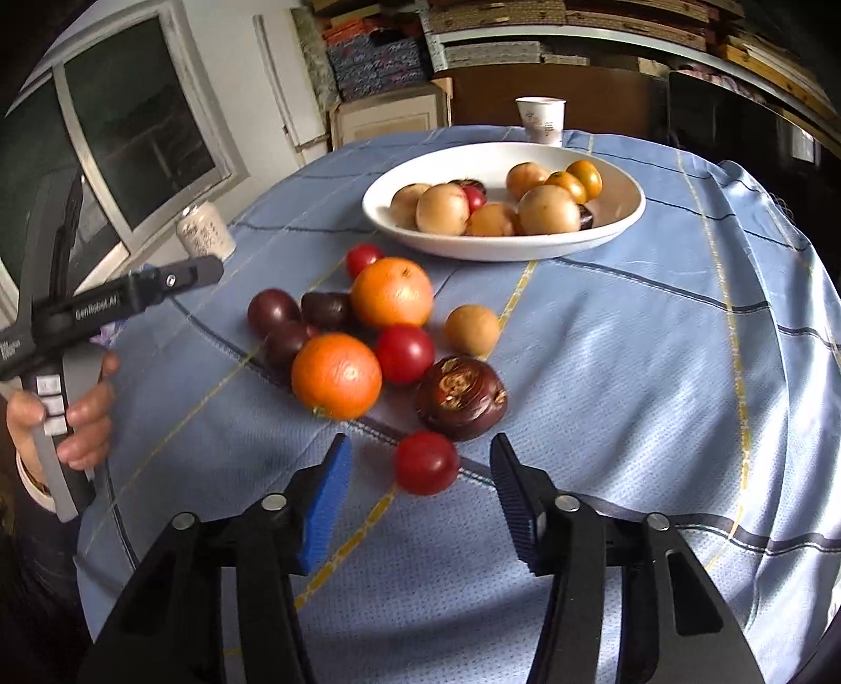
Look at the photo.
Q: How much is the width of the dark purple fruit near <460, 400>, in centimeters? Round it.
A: Maybe 4 centimeters.
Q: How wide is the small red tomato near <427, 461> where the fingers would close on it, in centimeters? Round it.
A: Somewhere near 3 centimeters.
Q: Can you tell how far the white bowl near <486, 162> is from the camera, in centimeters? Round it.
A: I'd say 33 centimeters.
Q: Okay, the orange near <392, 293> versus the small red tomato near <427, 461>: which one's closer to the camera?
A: The small red tomato, I think.
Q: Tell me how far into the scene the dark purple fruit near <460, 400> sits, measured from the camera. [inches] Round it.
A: 6 inches.
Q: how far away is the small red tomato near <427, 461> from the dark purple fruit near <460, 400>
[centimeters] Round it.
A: roughly 3 centimeters
